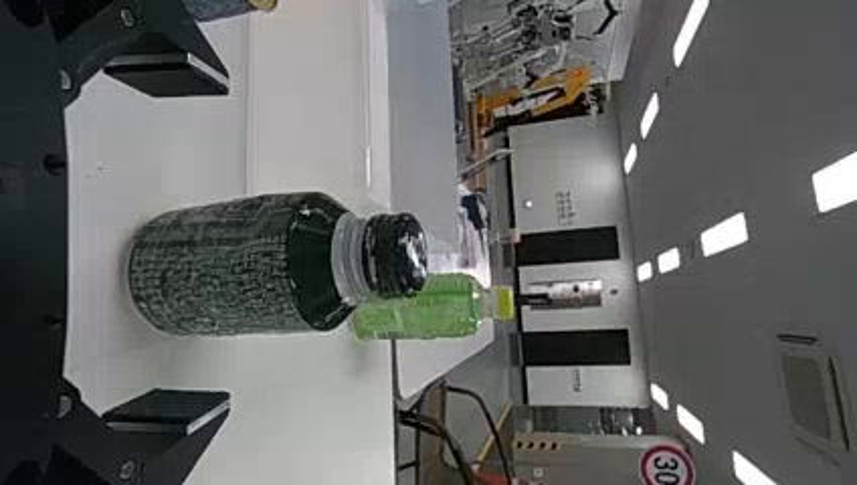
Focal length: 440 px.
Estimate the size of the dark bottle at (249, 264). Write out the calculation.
Physical size ≈ 13.3 cm
Edge pixels: (128, 269), (425, 258)
Apparent size = sqrt((425 - 128)^2 + (269 - 258)^2) = 297 px
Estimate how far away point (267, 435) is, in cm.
28.5
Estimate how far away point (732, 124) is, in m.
3.811
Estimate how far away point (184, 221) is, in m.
0.201
